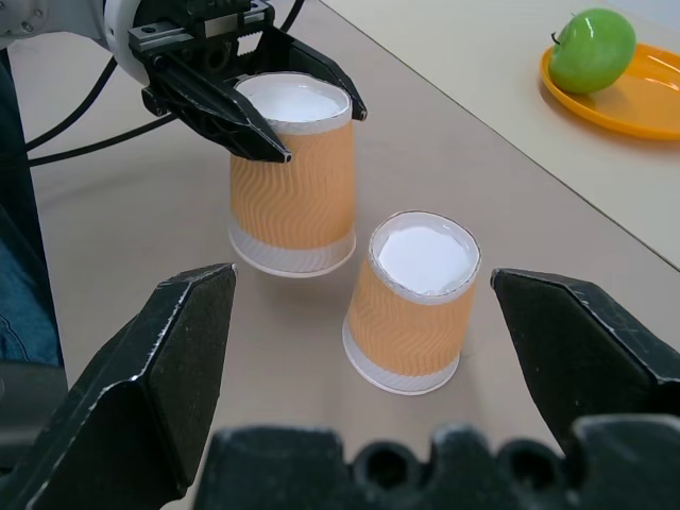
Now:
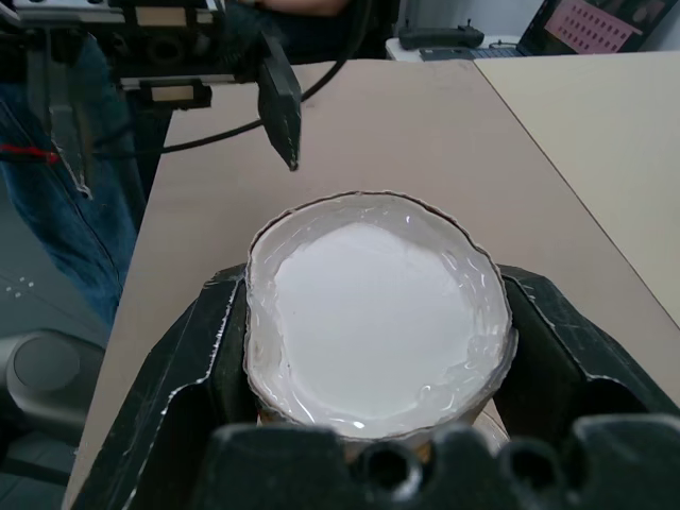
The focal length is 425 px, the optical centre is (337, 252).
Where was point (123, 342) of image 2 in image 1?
[75, 306]
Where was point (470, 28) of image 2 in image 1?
out of view
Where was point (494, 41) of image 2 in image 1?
out of view
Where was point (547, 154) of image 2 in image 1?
[401, 61]
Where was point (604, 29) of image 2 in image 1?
out of view
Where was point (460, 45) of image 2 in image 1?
out of view
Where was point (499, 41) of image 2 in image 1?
out of view
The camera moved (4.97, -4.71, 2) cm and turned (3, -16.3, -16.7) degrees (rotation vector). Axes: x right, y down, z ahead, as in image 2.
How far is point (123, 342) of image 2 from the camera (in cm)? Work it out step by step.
Same point in image 1: (75, 306)
Lens distortion: small
Corrected for the turn = (75, 306) rotated by (-3, 16.3, 16.7) degrees = (212, 268)
Parallax in x = 212 - 123 = 89 px
Pixels from centre = 212 - 337 = -125 px
Depth = (focal length * move right - pixels from centre * move ahead) / parallax = (425 * 4.97 - (-125) * 2) / 89 = (2112.25 - (-250)) / 89 = 2362.25 / 89 = 26.5 cm
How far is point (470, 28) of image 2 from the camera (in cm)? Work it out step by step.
Same point in image 1: out of view, so can't triangulate
Depth ~ 103.5 cm
